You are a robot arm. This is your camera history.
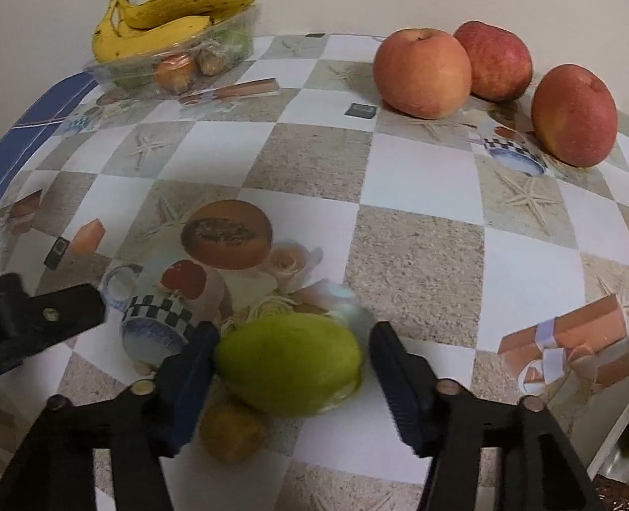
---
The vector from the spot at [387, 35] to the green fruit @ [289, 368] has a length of 35 cm.
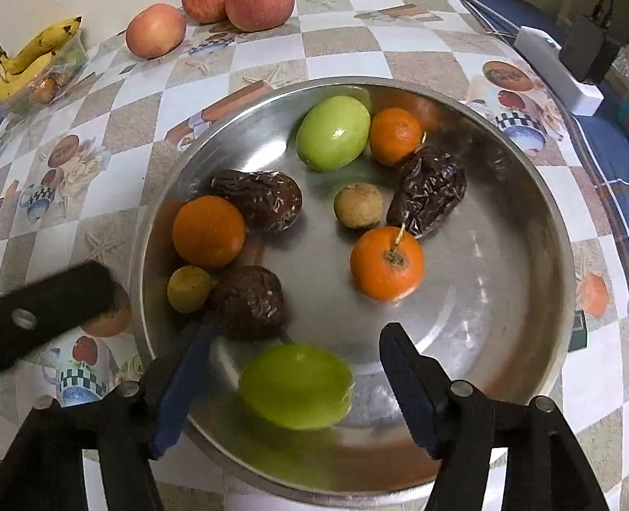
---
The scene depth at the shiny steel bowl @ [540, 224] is 14 cm.
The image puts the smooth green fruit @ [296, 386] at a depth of 12 cm.
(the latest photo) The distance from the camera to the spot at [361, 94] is 18 cm.
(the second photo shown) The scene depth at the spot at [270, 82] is 22 cm.
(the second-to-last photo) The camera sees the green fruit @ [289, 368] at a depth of 9 cm.
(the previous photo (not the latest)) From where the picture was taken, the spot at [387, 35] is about 28 cm away.
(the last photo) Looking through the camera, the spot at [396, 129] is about 16 cm away.
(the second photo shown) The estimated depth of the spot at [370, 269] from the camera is 14 cm.
